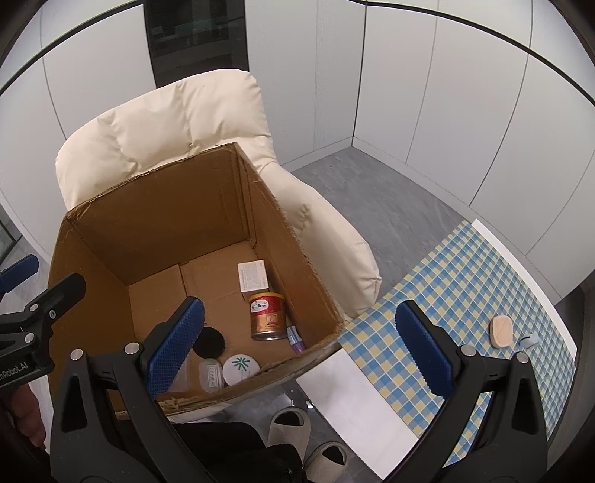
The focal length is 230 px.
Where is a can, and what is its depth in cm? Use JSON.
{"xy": [267, 305], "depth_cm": 31.6}
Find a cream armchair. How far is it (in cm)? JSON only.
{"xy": [185, 118], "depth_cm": 41.0}
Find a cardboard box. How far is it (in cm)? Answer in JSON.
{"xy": [170, 233], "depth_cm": 34.2}
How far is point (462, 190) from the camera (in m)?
1.010
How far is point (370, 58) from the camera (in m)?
0.994
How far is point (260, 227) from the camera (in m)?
0.356
